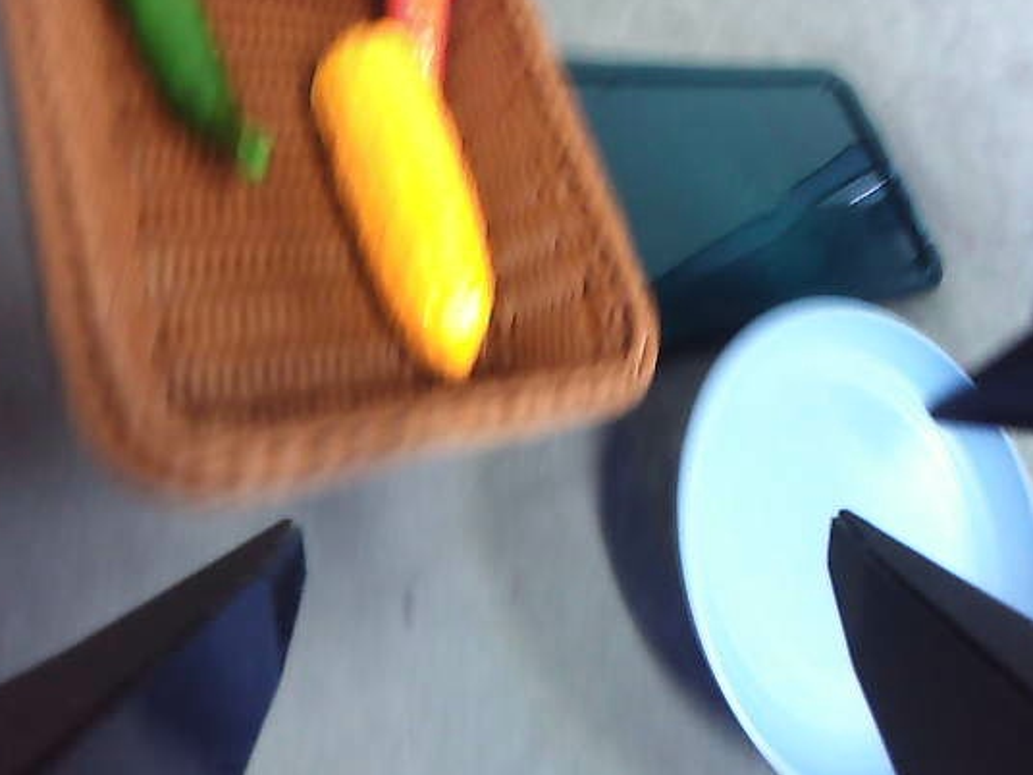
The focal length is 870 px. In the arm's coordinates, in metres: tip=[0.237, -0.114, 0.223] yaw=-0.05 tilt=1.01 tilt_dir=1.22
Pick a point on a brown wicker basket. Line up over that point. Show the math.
Brown wicker basket: at (345, 425)
Going straight down, the gripper lands at: (295, 747)
Error right in the picture: about -0.011 m, ignoring height (the point only appears right of the landing spot because of the viewpoint)
Error up in the picture: about 0.080 m
Picture right, in the arm's axes = (cos(yaw), sin(yaw)) = (cos(-0.05), sin(-0.05)) = (0.999, -0.050)
Picture up, in the arm's axes = (-sin(yaw), cos(yaw)) = (0.050, 0.999)
Move = error right * picture right + error up * picture up = -0.011 * (0.999, -0.050) + 0.080 * (0.050, 0.999) = (-0.007, 0.080) m
Target = tip + move = (0.237, -0.114) + (-0.007, 0.080) = (0.230, -0.034) m
Length of the move = sqrt((-0.007)^2 + 0.080^2) = 0.080 m
Lined up already (within 0.02 m)? 0.080 >= 0.02, so no
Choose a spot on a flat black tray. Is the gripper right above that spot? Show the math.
Flat black tray: at (748, 176)
Going straight down, the gripper lands at: (295, 747)
Error right in the picture: about 0.200 m
Error up in the picture: about 0.306 m
Picture right, in the arm's axes = (cos(yaw), sin(yaw)) = (cos(-0.05), sin(-0.05)) = (0.999, -0.050)
Picture up, in the arm's axes = (-sin(yaw), cos(yaw)) = (0.050, 0.999)
Move = error right * picture right + error up * picture up = 0.200 * (0.999, -0.050) + 0.306 * (0.050, 0.999) = (0.215, 0.296) m
Target = tip + move = (0.237, -0.114) + (0.215, 0.296) = (0.452, 0.182) m
Length of the move = sqrt(0.215^2 + 0.296^2) = 0.366 m
Lined up (within 0.02 m)? 0.366 >= 0.02, so no
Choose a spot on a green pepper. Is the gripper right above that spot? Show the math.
Green pepper: at (160, 0)
Going straight down, the gripper lands at: (295, 747)
Error right in the picture: about -0.100 m
Error up in the picture: about 0.237 m
Picture right, in the arm's axes = (cos(yaw), sin(yaw)) = (cos(-0.05), sin(-0.05)) = (0.999, -0.050)
Picture up, in the arm's axes = (-sin(yaw), cos(yaw)) = (0.050, 0.999)
Move = error right * picture right + error up * picture up = -0.100 * (0.999, -0.050) + 0.237 * (0.050, 0.999) = (-0.088, 0.242) m
Target = tip + move = (0.237, -0.114) + (-0.088, 0.242) = (0.149, 0.128) m
Length of the move = sqrt((-0.088)^2 + 0.242^2) = 0.258 m
Lined up (within 0.02 m)? 0.258 >= 0.02, so no
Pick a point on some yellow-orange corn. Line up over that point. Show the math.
Yellow-orange corn: at (405, 193)
Going straight down, the gripper lands at: (295, 747)
Error right in the picture: about -0.002 m
Error up in the picture: about 0.179 m
Picture right, in the arm's axes = (cos(yaw), sin(yaw)) = (cos(-0.05), sin(-0.05)) = (0.999, -0.050)
Picture up, in the arm's axes = (-sin(yaw), cos(yaw)) = (0.050, 0.999)
Move = error right * picture right + error up * picture up = -0.002 * (0.999, -0.050) + 0.179 * (0.050, 0.999) = (0.007, 0.179) m
Target = tip + move = (0.237, -0.114) + (0.007, 0.179) = (0.244, 0.065) m
Length of the move = sqrt(0.007^2 + 0.179^2) = 0.179 m
Lined up already (within 0.02 m)? 0.179 >= 0.02, so no
